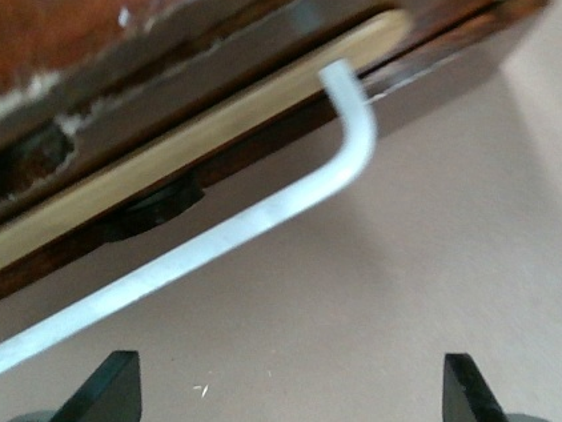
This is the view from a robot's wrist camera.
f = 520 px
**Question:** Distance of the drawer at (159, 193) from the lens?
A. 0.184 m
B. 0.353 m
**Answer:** A

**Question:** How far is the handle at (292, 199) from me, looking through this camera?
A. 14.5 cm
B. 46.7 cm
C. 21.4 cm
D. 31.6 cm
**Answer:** A

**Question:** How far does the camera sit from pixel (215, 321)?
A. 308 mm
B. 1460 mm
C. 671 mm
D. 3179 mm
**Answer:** A

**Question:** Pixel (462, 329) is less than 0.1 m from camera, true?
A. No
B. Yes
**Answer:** A

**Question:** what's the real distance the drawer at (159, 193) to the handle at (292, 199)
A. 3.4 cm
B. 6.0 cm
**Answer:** B

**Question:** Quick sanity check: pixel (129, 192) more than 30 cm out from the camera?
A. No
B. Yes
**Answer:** A

